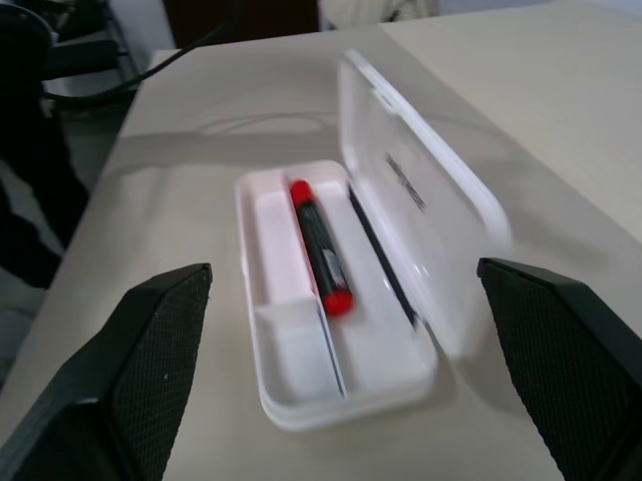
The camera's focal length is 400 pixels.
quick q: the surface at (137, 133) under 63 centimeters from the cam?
yes
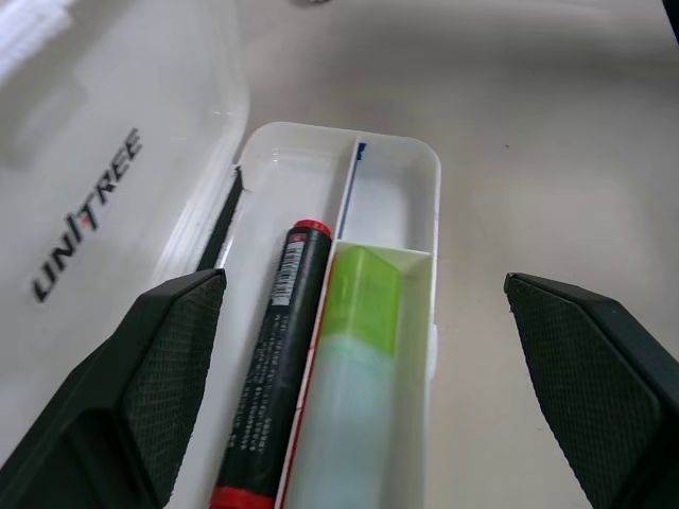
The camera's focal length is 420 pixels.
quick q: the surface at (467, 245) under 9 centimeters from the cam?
no
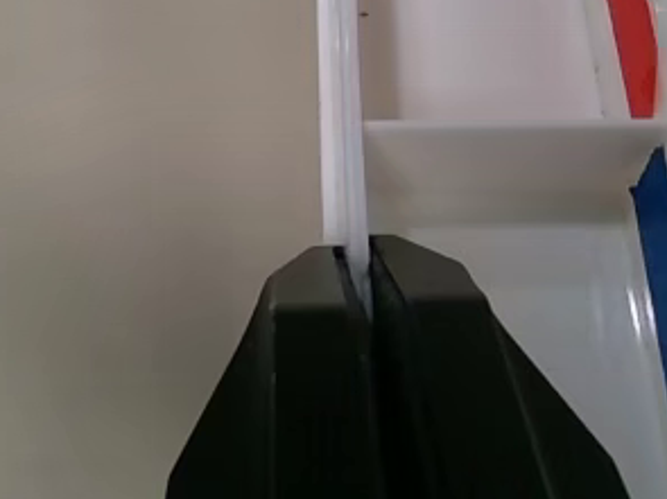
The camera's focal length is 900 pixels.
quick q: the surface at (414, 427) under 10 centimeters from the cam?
yes
